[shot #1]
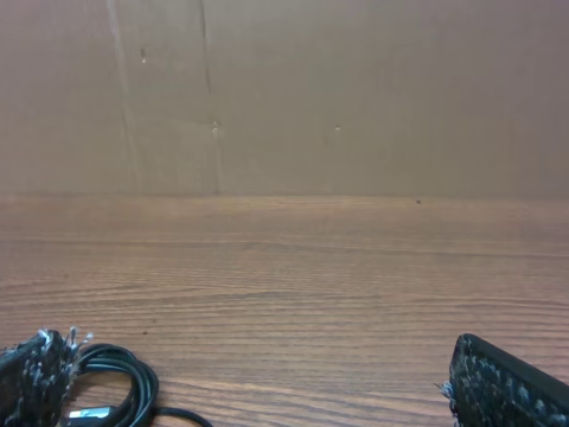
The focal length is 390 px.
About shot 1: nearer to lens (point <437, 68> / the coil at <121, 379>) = coil at <121, 379>
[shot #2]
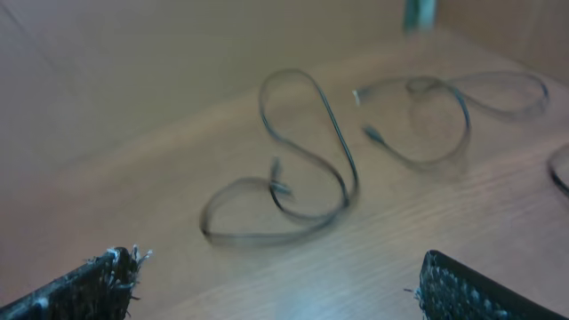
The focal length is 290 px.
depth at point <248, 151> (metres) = 0.498
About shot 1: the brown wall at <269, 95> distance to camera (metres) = 0.577
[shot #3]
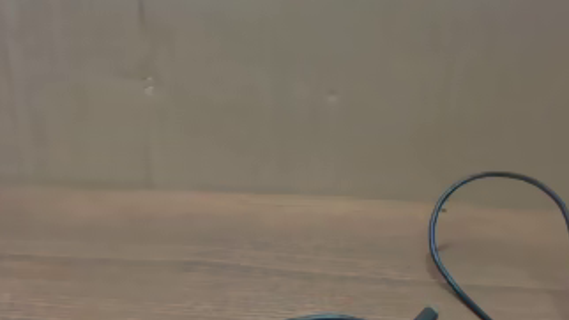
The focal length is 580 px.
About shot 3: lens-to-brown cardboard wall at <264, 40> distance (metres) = 0.591
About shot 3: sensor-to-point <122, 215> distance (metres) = 0.582
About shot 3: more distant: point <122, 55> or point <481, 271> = point <122, 55>
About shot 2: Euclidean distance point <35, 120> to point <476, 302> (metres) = 0.666
